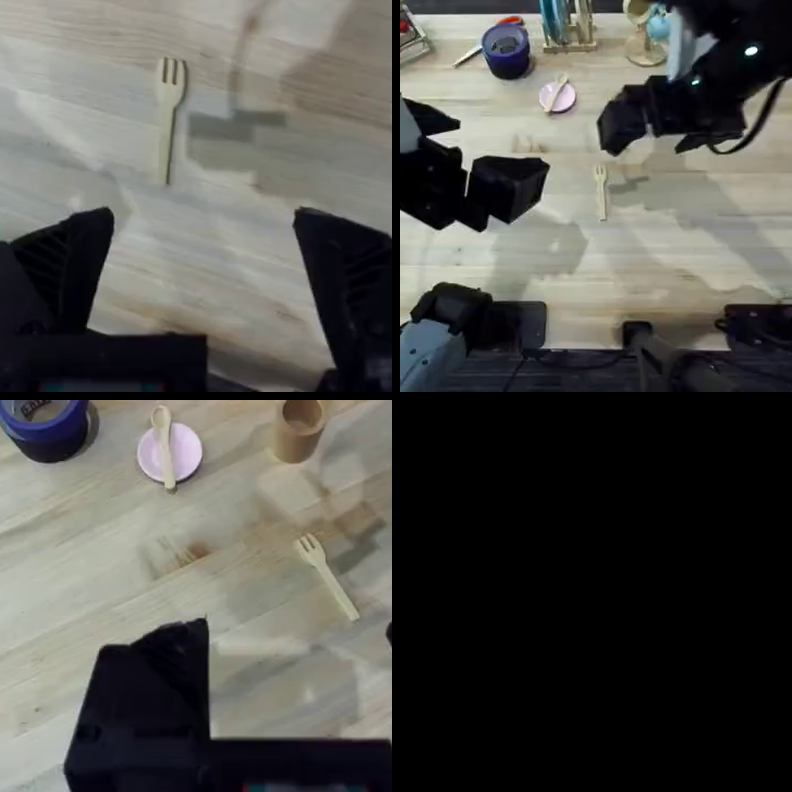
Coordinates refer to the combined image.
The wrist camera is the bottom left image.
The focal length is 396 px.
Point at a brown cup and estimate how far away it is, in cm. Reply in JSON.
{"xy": [296, 427], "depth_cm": 47.1}
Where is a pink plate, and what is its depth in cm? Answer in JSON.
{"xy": [182, 455], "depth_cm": 48.6}
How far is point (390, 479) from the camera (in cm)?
48.1
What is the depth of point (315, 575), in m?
0.460
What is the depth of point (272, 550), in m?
0.467
